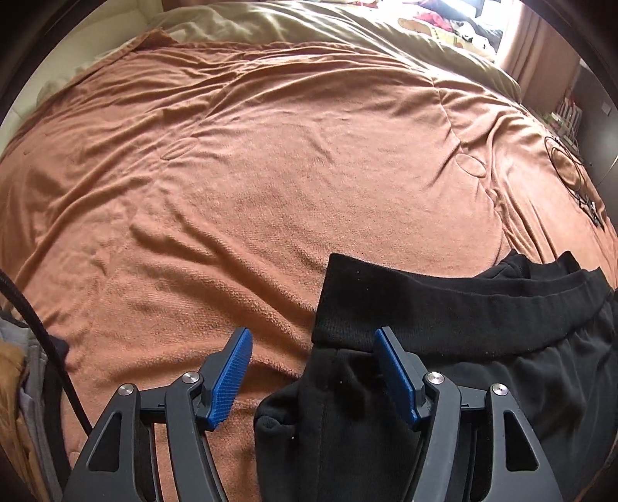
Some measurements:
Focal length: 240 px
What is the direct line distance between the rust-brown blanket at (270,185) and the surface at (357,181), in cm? approx 8.5 centimeters
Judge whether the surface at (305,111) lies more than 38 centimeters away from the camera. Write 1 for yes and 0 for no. 0
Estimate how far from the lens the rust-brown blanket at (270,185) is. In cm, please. Depth: 21.2 centimeters.
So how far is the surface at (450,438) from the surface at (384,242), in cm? That's roughly 16.0 centimeters.
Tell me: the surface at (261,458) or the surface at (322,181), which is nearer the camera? Going with the surface at (261,458).
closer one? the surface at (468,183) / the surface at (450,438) The surface at (450,438), it seems.
